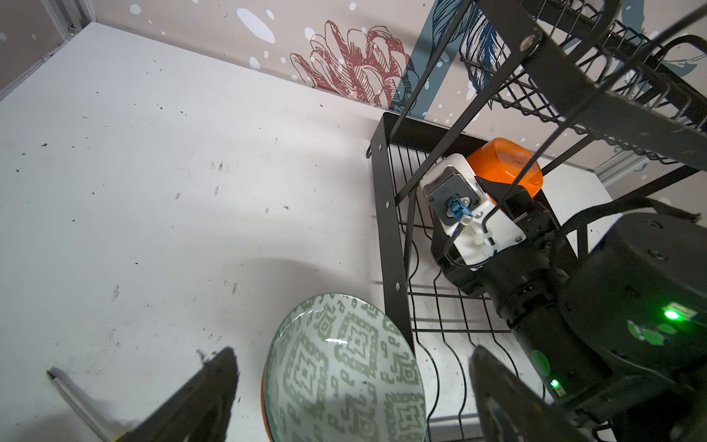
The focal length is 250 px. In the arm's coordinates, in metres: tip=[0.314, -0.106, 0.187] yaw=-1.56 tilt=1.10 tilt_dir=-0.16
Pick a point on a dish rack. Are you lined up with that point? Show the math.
Dish rack: pixel (583, 49)
Where the gripper would land if lowered straight down: (298, 380)
Error right in the picture ≈ 0.099 m
Error up in the picture ≈ 0.125 m
Picture right, in the arm's axes = (cos(yaw), sin(yaw)) = (cos(-1.56), sin(-1.56)) = (0.011, -1.000)
Picture up, in the arm's axes = (-sin(yaw), cos(yaw)) = (1.000, 0.011)
Move = error right × picture right + error up × picture up = 0.099 × (0.011, -1.000) + 0.125 × (1.000, 0.011) = (0.126, -0.098) m
Goal = tip + move = (0.314, -0.106) + (0.126, -0.098) = (0.440, -0.204) m
Length of the move = √(0.126² + (-0.098)²) = 0.160 m
Lined up (within 0.02 m)? 0.160 ≥ 0.02, so no
